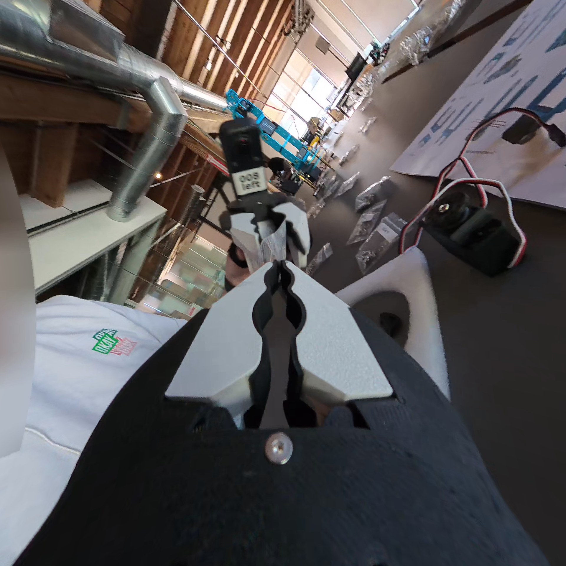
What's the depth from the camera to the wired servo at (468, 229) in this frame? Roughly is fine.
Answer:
119 mm or so.
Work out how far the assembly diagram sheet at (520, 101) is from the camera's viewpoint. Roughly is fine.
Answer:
Depth: 171 mm.
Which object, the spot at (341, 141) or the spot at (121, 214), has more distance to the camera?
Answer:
Farther: the spot at (121, 214)
